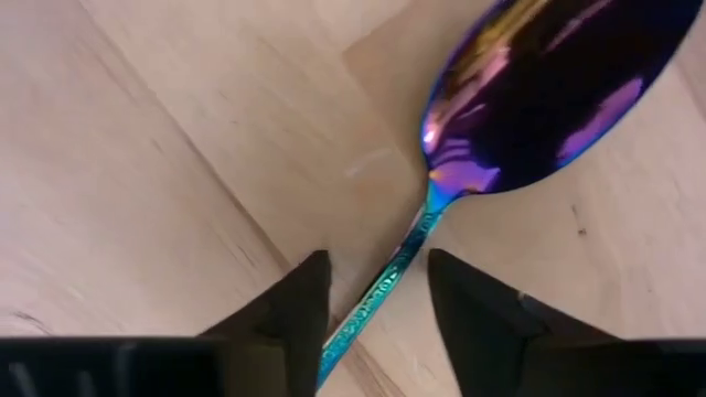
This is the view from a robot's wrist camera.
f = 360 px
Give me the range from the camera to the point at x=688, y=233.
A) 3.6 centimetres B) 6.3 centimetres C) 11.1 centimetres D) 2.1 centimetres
C) 11.1 centimetres
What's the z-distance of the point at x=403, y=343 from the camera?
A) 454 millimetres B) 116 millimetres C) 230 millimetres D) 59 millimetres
B) 116 millimetres
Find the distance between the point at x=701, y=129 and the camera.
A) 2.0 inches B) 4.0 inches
B) 4.0 inches
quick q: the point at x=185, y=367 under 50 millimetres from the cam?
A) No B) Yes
B) Yes
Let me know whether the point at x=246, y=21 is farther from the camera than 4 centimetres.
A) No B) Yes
B) Yes
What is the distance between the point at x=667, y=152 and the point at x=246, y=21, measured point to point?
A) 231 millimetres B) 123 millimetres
B) 123 millimetres
